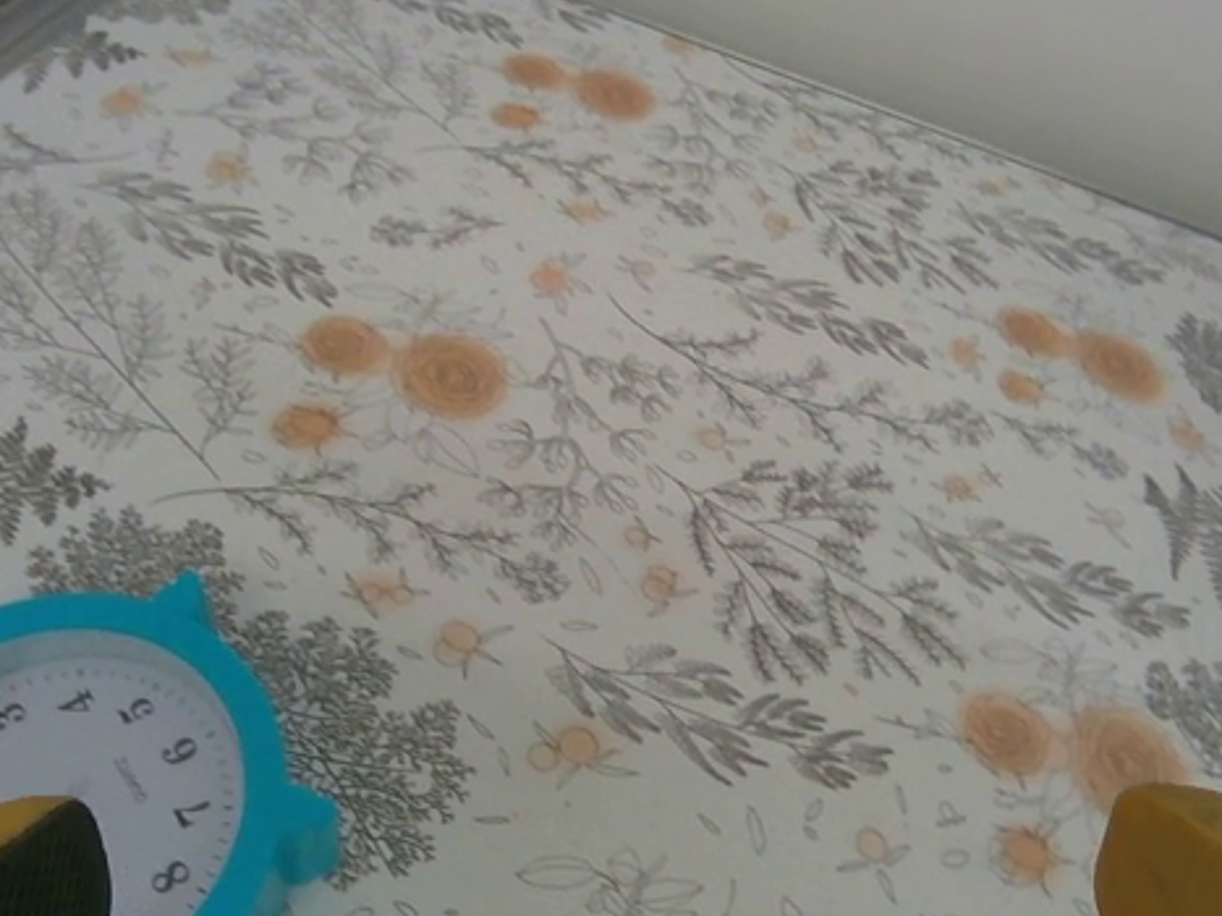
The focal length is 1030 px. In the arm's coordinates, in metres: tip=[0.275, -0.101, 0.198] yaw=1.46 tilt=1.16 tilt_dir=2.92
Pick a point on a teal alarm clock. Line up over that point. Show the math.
Teal alarm clock: pixel (113, 702)
Going straight down, the gripper lands: below the picture
Gap right in the picture ≈ -0.087 m
Gap up in the picture ≈ 0.086 m
Picture right, in the arm's axes = (cos(yaw), sin(yaw)) = (cos(1.46), sin(1.46)) = (0.111, 0.994)
Picture up, in the arm's axes = (-sin(yaw), cos(yaw)) = (-0.994, 0.111)
Move = gap right × picture right + gap up × picture up = -0.087 × (0.111, 0.994) + 0.086 × (-0.994, 0.111) = (-0.095, -0.077) m
New position = tip + move = (0.275, -0.101) + (-0.095, -0.077) = (0.180, -0.178) m
Distance to move = √((-0.095)² + (-0.077)²) = 0.122 m
Lined up to begin with (within 0.02 m)? 0.122 ≥ 0.02, so no
